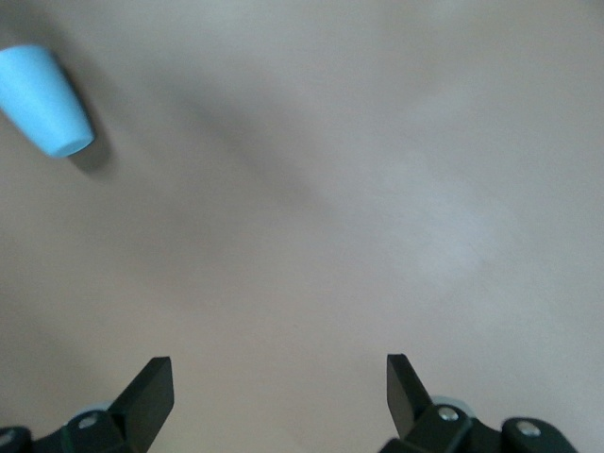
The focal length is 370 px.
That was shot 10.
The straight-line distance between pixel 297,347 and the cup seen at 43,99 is 42 centimeters.
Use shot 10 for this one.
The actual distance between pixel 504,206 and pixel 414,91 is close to 17 centimeters.
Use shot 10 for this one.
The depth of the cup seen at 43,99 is 40 centimeters.
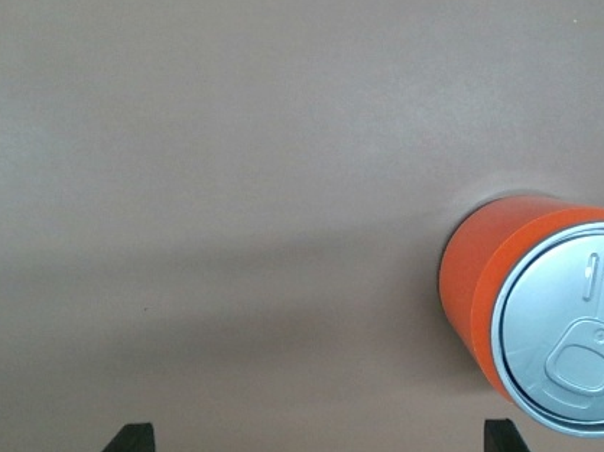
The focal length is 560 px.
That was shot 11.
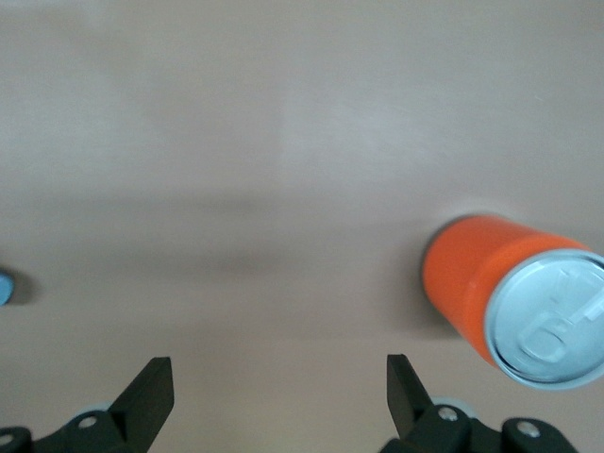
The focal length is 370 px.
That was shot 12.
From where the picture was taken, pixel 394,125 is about 56 centimeters away.
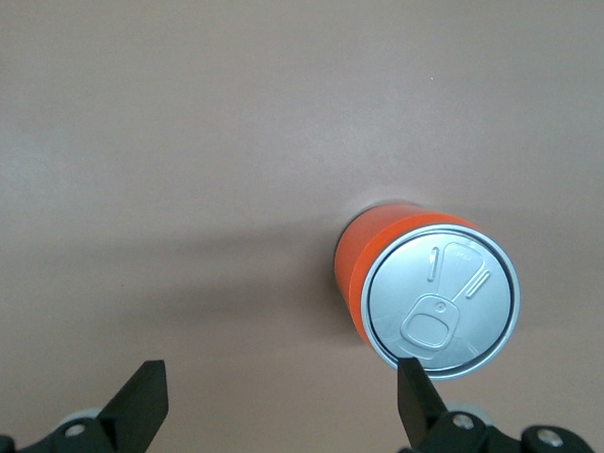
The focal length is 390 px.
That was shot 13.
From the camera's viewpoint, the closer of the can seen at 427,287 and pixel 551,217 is the can seen at 427,287.
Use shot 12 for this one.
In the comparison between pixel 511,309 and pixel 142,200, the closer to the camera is pixel 511,309.
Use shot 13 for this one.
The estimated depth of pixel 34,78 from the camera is 57 centimeters.
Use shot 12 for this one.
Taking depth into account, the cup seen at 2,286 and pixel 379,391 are 65 centimeters apart.
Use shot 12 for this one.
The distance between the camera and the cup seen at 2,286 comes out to 58 centimeters.
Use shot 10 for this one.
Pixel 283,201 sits 45 centimeters from the camera.
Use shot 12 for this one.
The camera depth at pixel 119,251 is 60 centimeters.
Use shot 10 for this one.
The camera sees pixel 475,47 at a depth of 40 centimeters.
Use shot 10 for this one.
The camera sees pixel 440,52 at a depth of 40 centimeters.
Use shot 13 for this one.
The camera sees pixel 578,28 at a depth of 56 centimeters.
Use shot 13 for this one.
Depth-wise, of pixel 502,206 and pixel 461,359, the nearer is pixel 461,359.
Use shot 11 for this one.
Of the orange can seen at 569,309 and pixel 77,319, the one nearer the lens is the orange can seen at 569,309.
